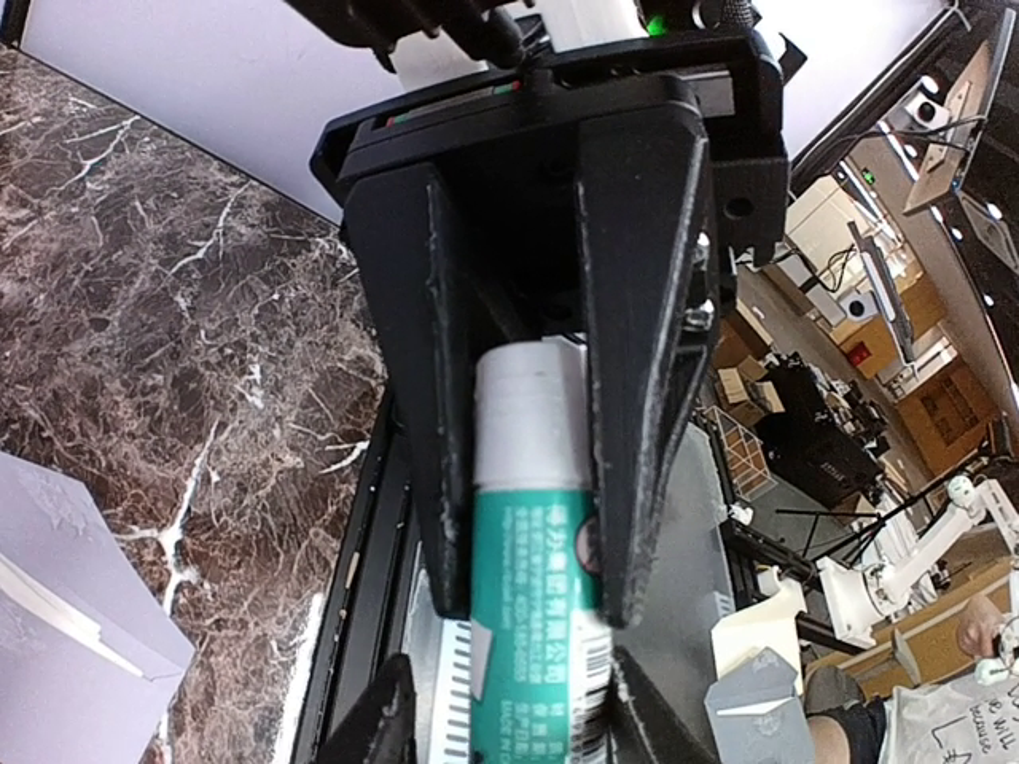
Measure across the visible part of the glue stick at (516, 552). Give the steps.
Physical size: about 1.9 cm
Edges: (473, 552), (596, 552)
Size in pixels = 596 - 473 = 123 px
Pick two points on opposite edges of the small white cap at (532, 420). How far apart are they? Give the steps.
Physical size: about 2.3 cm
Edges: (532, 343), (532, 489)
Size in pixels = 489 - 343 = 146 px
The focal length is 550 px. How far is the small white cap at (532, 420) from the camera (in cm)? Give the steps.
Depth = focal length * physical size / size in pixels = 550 * 2.3 / 146 = 8.7 cm
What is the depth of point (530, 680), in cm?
7.2
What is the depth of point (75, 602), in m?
0.226
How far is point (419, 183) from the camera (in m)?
0.092
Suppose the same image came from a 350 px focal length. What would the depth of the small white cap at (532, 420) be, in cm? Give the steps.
Depth = focal length * physical size / size in pixels = 350 * 2.3 / 146 = 5.5 cm
